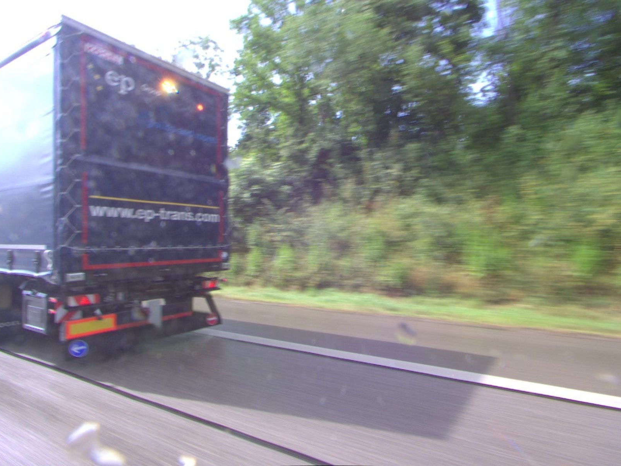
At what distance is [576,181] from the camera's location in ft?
34.9

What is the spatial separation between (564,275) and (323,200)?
1065 cm

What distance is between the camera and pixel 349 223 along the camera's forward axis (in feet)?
47.9

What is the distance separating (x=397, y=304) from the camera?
30.1ft

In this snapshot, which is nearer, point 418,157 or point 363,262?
point 363,262

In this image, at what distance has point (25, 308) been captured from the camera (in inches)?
222

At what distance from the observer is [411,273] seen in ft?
37.1

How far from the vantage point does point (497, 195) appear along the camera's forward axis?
1246 cm

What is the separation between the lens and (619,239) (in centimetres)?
903

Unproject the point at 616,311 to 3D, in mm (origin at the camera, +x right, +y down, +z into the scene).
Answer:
(6723, 1646, 8069)

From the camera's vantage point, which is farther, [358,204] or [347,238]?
[358,204]

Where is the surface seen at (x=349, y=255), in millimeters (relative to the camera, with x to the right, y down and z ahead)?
(1360, 742, 13156)

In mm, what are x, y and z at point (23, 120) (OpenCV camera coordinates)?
(-3677, -1388, 5084)

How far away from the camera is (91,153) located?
4.25 metres

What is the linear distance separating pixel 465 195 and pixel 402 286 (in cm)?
329

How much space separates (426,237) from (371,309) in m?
4.16

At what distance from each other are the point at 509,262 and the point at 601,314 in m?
2.35

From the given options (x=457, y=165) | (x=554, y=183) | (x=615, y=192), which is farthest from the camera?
(x=457, y=165)

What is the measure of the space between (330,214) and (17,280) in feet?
35.3

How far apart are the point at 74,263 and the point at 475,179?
11.2 metres

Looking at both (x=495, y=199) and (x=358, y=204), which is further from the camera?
(x=358, y=204)

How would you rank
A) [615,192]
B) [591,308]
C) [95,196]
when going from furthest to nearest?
[615,192] → [591,308] → [95,196]

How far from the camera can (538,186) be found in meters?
10.2
